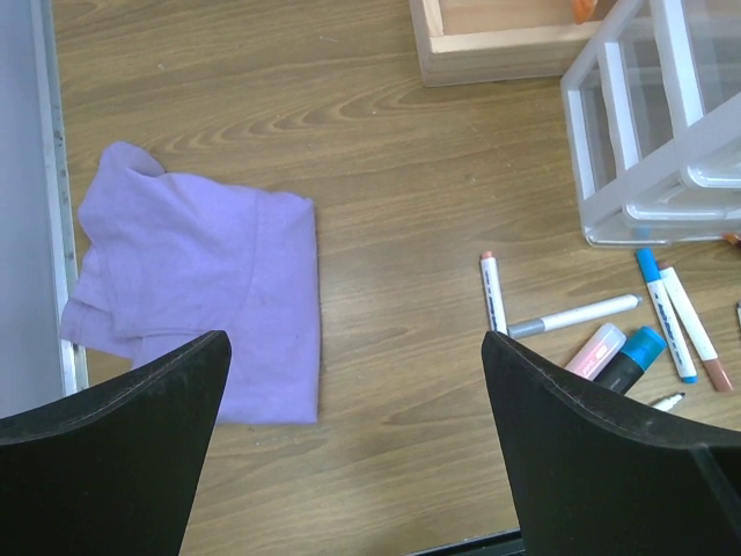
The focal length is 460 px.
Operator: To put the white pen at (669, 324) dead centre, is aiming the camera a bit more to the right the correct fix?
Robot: yes
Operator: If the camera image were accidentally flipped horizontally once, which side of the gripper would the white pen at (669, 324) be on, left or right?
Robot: left
